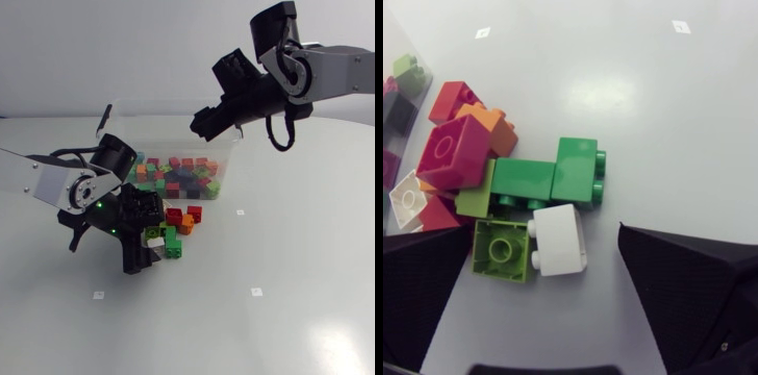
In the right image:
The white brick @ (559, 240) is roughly 2 centimetres across.
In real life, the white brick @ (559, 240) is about 3 centimetres long.
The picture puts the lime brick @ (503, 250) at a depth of 12 centimetres.
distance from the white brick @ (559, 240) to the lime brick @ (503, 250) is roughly 4 centimetres
